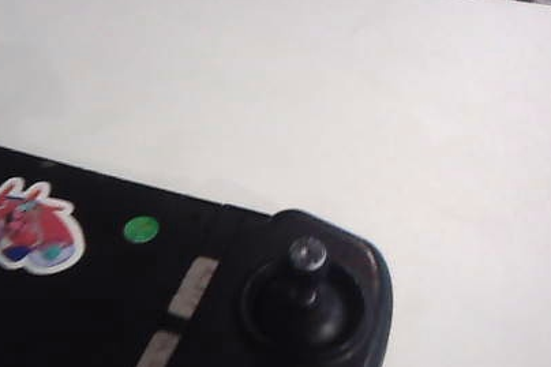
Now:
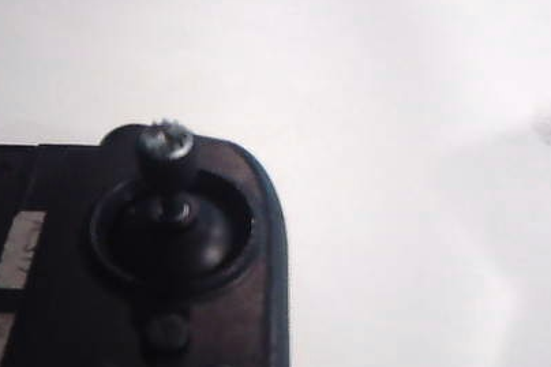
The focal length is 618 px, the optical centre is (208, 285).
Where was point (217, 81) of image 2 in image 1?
[487, 143]
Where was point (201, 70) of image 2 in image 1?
[474, 131]
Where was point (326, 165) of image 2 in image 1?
out of view
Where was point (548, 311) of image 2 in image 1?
out of view
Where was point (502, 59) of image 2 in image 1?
out of view
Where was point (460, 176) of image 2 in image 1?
out of view
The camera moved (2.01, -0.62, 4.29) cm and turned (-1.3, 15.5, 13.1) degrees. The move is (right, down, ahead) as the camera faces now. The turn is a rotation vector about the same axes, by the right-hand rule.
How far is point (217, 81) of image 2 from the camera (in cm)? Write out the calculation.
Same point in image 1: (487, 143)
Lens distortion: small
Without the rotation = (487, 143) rotated by (1.3, -15.5, -13.1) degrees = (269, 101)
Disparity in x = 269 - 217 = 52 px
Pixels from centre = 269 - 208 = 61 px
Depth = (focal length * move right - pixels from centre * move ahead) / disparity = (618 * 2.01 - 61 * 4.29) / 52 = (1242.18 - 261.69) / 52 = 980.49 / 52 = 18.9 cm
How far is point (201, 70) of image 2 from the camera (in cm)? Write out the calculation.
Same point in image 1: (474, 131)
Lens distortion: small
Without the rotation = (474, 131) rotated by (1.3, -15.5, -13.1) degrees = (255, 92)
Disparity in x = 255 - 201 = 54 px
Pixels from centre = 255 - 208 = 47 px
Depth = (focal length * move right - pixels from centre * move ahead) / disparity = (618 * 2.01 - 47 * 4.29) / 54 = (1242.18 - 201.63) / 54 = 1040.55 / 54 = 19.3 cm
